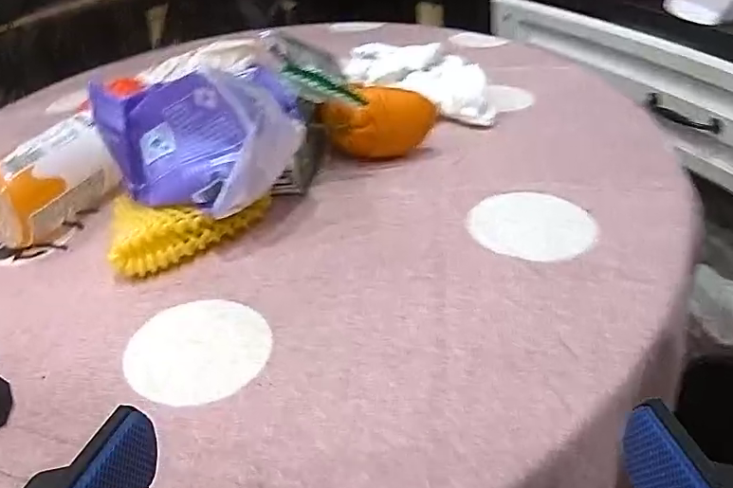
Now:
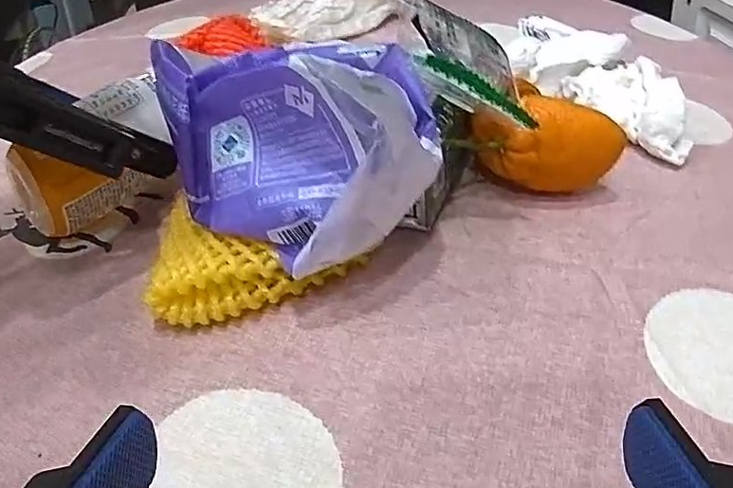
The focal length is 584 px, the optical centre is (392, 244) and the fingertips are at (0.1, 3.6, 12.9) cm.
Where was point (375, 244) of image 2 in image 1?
[267, 190]
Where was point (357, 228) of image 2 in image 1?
[254, 176]
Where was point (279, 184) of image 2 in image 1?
[196, 160]
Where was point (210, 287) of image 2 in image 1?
[156, 240]
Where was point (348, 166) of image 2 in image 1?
[242, 137]
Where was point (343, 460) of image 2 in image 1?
[270, 324]
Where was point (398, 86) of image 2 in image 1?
[268, 92]
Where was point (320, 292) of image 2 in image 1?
[233, 239]
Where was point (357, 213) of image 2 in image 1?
[253, 165]
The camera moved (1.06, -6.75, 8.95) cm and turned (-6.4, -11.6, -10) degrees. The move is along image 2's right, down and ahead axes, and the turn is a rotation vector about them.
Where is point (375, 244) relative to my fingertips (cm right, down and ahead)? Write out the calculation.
Same point in image 1: (267, 190)
Lens distortion: small
Without the rotation = (267, 190) rotated by (6.4, 11.6, 10) degrees = (402, 114)
Shift in y = 114 − 244 = -130 px
Pixels from centre = 114 − 244 = -130 px
Depth = (focal length × move down − pixels from centre × move ahead) / shift = (584 × (-6.75) − (-130) × 8.95) / (-130) = (-3942 − (-1163.5)) / (-130) = -2778.5 / (-130) = 21.4 cm
Right of the camera = (x − centre x) × depth / focal length = (375 − 392) × 21.4 / 584 = -0.6 cm
Down from the camera = (y − centre y) × depth / focal length = (244 − 244) × 21.4 / 584 = 0.0 cm
Offset = (right, down, depth) − fingertips = (-0.6, 0.0, 21.4) − (0.1, 3.6, 12.9) = (-0.7, -3.6, 8.5) cm
Would closing now pinch that exact spot? no
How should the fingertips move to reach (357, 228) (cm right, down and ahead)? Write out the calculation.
Same point in image 1: (254, 176)
Lens distortion: small
Without the rotation = (254, 176) rotated by (6.4, 11.6, 10) degrees = (392, 99)
Shift in y = 99 − 228 = -129 px
Pixels from centre = 99 − 244 = -145 px
Depth = (focal length × move down − pixels from centre × move ahead) / shift = (584 × (-6.75) − (-145) × 8.95) / (-129) = (-3942 − (-1297.75)) / (-129) = -2644.25 / (-129) = 20.5 cm
Right of the camera = (x − centre x) × depth / focal length = (357 − 392) × 20.5 / 584 = -1.2 cm
Down from the camera = (y − centre y) × depth / focal length = (228 − 244) × 20.5 / 584 = -0.6 cm
Offset = (right, down, depth) − fingertips = (-1.2, -0.6, 20.5) − (0.1, 3.6, 12.9) = (-1.3, -4.2, 7.6) cm
Would closing now pinch that exact spot? no
